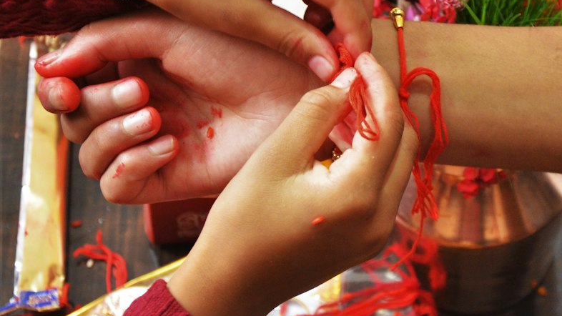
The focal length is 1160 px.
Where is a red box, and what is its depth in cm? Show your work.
Pixel: (176, 220)
Edge pixels: (144, 229), (210, 208)
Apparent size = √((210 - 144)² + (229 - 208)²) = 69 px
Physical size ≈ 3.8 cm
Distance from the camera = focal length · physical size / apparent size = 1160 · 3.8 / 69 = 63.9 cm
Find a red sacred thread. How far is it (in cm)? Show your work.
Pixel: (437, 124)
Edge pixels: (398, 8), (415, 248)
Apparent size = √((415 - 398)² + (248 - 8)²) = 241 px
Physical size ≈ 11.9 cm
Distance from the camera = focal length · physical size / apparent size = 1160 · 11.9 / 241 = 57.3 cm
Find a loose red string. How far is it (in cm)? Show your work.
Pixel: (358, 97)
Edge pixels: (339, 43), (373, 139)
Apparent size = √((373 - 339)² + (139 - 43)²) = 102 px
Physical size ≈ 4.6 cm
Distance from the camera = focal length · physical size / apparent size = 1160 · 4.6 / 102 = 52.3 cm
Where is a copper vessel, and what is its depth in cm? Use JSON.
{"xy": [491, 235], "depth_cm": 58.0}
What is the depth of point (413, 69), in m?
0.597
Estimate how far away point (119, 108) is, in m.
0.596
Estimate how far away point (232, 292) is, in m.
0.498
